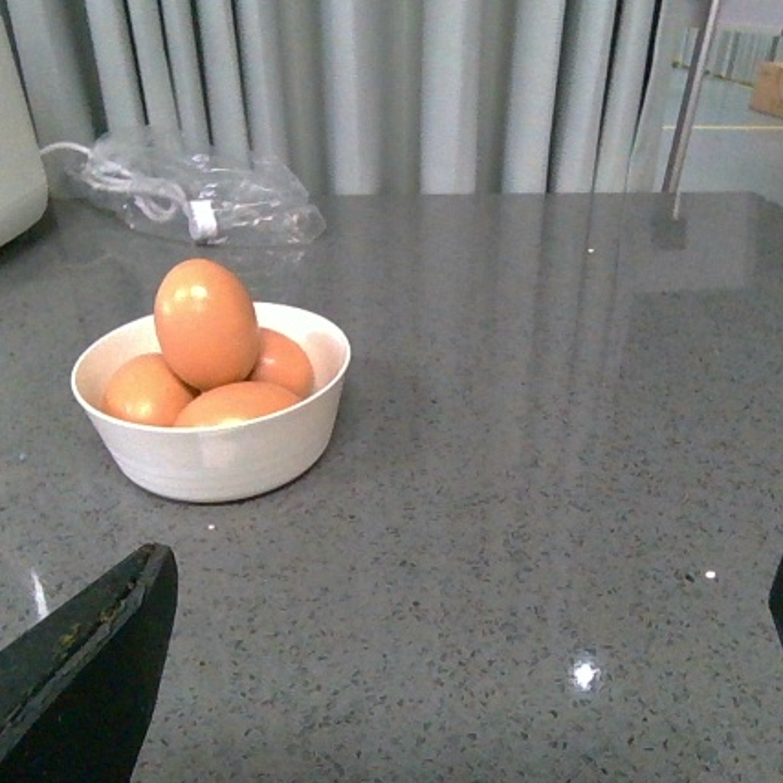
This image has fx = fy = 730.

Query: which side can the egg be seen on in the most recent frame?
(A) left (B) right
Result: (A)
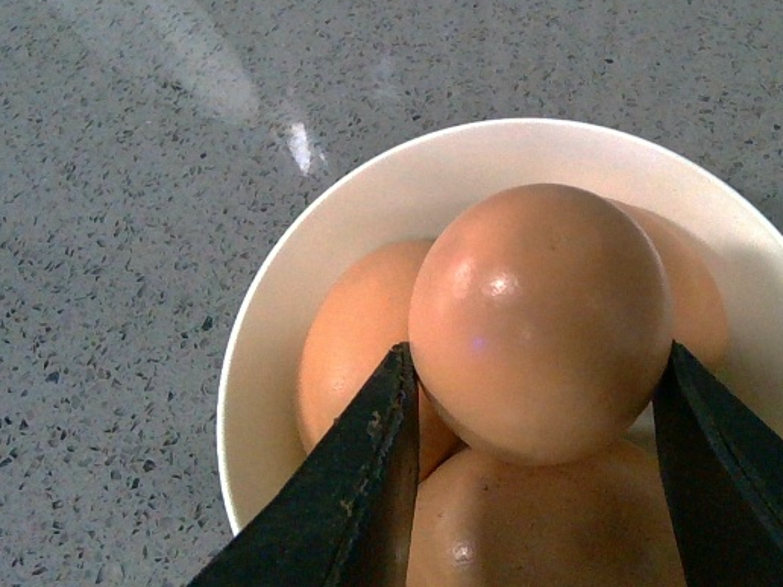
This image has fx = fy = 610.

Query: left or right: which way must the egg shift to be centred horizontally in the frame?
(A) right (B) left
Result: (B)
